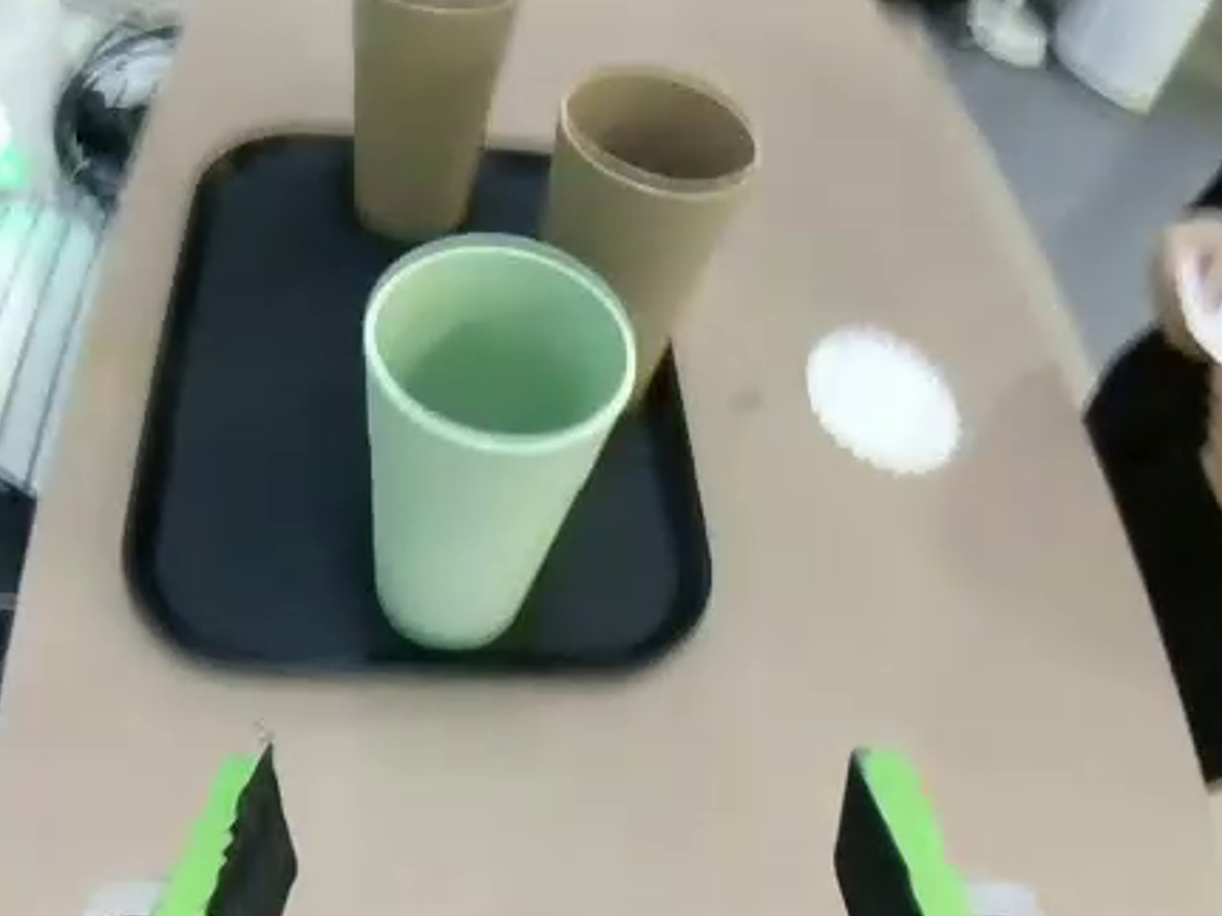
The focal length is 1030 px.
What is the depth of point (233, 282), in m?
0.53
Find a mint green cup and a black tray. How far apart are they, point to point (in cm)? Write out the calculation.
Mint green cup: pixel (500, 350), depth ≈ 37.7 cm
Black tray: pixel (248, 520), depth ≈ 45.2 cm
Offset across the image ≈ 13.4 cm
Depth offset = 45.2 − 37.7 = 7.5 cm
Distance = √(offset across the image² + depth offset²) = √(13.4² + 7.5²) = 15.4 cm
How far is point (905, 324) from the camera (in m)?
0.61
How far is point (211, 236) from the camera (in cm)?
54.4
